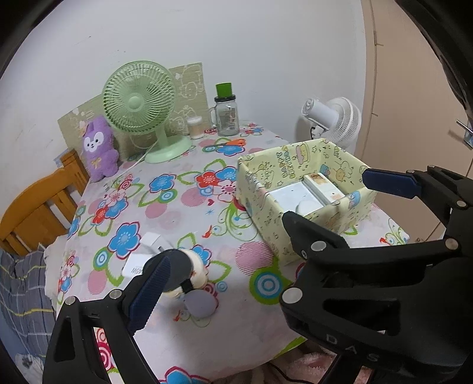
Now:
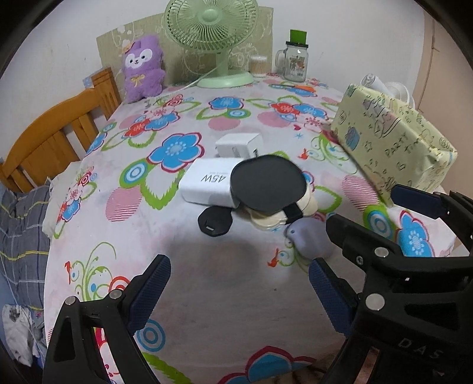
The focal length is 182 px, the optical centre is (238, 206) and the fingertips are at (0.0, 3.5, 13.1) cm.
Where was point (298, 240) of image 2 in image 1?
[188, 306]
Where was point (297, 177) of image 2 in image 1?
[186, 264]
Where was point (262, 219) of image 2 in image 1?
[168, 292]
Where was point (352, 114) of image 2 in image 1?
[243, 187]
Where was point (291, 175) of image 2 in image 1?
[181, 263]
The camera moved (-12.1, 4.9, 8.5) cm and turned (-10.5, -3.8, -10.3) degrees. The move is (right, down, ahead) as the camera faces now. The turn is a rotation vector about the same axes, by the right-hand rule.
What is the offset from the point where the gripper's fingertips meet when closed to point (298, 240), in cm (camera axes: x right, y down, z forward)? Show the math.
Same point in image 1: (188, 306)
Lens distortion: too large to triangulate
Depth by eye ~ 14.4 cm
Right of the camera ~ 5.0 cm
Down from the camera ~ 2.8 cm
From the fingertips = (right, down, depth) - fingertips = (5.0, 2.8, 14.4) - (0.0, 3.5, 13.1) = (5.0, -0.7, 1.3) cm
Would the fingertips close on that exact spot? maybe
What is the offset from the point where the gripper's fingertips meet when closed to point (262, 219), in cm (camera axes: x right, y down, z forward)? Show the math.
Same point in image 1: (168, 292)
Lens distortion: too large to triangulate
Depth by eye ~ 16.1 cm
Right of the camera = (x - centre x) * depth / focal length = (262 - 238) * 16.1 / 182 = 2.1 cm
Down from the camera = (y - centre y) * depth / focal length = (219 - 206) * 16.1 / 182 = 1.2 cm
From the fingertips = (right, down, depth) - fingertips = (2.1, 1.2, 16.1) - (0.0, 3.5, 13.1) = (2.1, -2.3, 3.0) cm
Would the fingertips close on that exact spot? no
